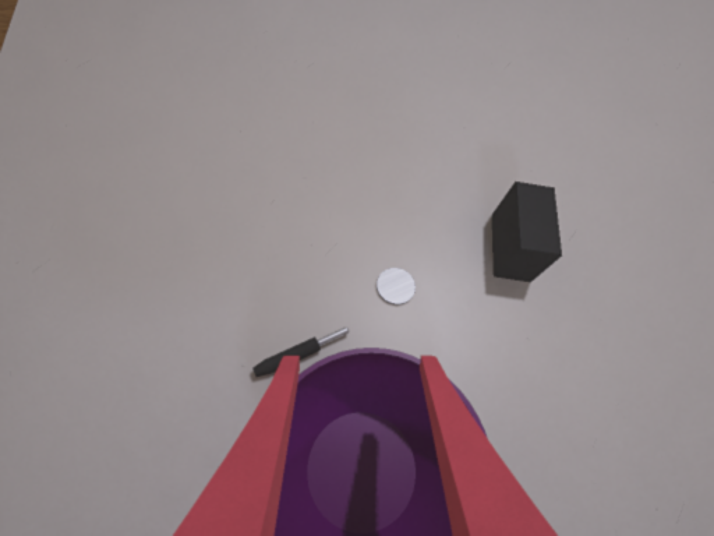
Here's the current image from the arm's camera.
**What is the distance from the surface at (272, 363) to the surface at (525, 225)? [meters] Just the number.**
0.152

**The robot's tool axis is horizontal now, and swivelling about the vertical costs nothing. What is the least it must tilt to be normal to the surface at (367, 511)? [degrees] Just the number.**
90

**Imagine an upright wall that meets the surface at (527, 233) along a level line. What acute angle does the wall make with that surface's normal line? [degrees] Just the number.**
1

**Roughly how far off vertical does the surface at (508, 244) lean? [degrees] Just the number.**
0

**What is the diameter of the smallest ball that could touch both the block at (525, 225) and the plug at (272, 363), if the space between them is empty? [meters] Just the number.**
0.095

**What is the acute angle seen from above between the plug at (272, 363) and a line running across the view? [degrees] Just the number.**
27

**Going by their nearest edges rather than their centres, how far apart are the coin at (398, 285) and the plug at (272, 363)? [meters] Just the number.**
0.028

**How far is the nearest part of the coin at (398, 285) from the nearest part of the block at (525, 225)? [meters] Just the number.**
0.049

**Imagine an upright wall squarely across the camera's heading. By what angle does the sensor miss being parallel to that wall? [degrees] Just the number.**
64

